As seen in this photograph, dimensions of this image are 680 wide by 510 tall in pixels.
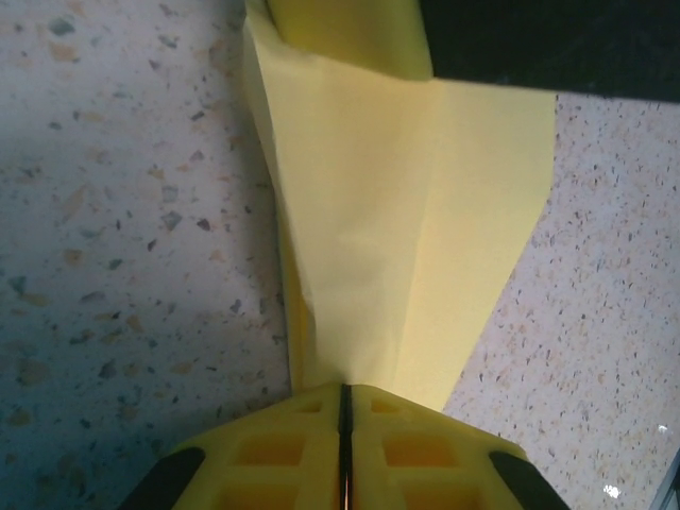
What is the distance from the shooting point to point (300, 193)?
0.278 ft

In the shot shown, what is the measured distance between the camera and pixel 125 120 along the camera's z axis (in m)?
0.066

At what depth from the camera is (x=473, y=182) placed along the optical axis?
116 mm

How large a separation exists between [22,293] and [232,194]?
0.036m

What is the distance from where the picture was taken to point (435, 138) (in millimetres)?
107

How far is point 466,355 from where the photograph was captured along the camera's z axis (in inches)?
4.76

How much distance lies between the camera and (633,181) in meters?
0.174

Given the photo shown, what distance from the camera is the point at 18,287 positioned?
0.198 feet

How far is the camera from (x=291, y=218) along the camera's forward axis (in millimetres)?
84

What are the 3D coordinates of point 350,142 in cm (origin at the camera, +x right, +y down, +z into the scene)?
(0.2, -2.4, 9.0)

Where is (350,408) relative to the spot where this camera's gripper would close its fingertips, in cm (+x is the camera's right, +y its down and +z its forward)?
(0.1, -0.5, -1.5)

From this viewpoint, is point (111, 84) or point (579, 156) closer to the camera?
point (111, 84)

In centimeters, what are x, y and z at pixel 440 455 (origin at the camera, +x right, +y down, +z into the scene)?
(1.7, 3.3, 6.8)

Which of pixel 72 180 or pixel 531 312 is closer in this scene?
pixel 72 180

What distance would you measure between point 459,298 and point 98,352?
89mm

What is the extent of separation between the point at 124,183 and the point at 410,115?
0.066 metres

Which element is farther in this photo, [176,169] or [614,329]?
[614,329]

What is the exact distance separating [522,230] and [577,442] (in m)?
0.099

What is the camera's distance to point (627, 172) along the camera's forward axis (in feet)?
0.554

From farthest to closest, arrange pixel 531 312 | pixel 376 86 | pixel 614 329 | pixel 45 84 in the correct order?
pixel 614 329, pixel 531 312, pixel 376 86, pixel 45 84

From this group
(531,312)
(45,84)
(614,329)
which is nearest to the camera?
(45,84)

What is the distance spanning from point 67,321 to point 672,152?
245 mm

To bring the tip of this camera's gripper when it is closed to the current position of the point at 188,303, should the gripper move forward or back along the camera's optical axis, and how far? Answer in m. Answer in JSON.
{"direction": "back", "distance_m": 0.019}

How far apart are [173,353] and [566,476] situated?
0.548ft

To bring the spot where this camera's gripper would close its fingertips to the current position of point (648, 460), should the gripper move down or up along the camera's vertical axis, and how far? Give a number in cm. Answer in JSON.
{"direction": "down", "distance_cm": 7.3}

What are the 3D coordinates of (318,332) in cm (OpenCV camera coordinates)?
(-0.5, 1.7, 9.0)

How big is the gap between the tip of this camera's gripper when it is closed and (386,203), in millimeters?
48
